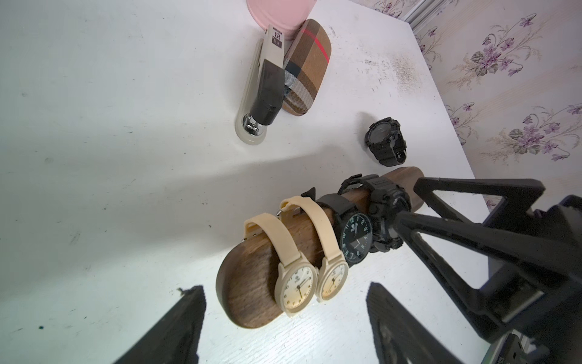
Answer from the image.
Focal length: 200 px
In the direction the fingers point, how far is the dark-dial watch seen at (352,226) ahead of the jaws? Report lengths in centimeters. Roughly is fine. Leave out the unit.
7
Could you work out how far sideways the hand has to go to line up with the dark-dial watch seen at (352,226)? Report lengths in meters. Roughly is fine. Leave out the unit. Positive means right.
0.05
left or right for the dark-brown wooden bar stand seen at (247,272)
left
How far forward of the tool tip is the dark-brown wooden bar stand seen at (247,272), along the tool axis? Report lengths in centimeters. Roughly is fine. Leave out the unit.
2
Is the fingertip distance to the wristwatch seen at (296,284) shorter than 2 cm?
no
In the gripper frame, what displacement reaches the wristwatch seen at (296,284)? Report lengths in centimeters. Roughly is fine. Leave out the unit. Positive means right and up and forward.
(1, -3, 3)
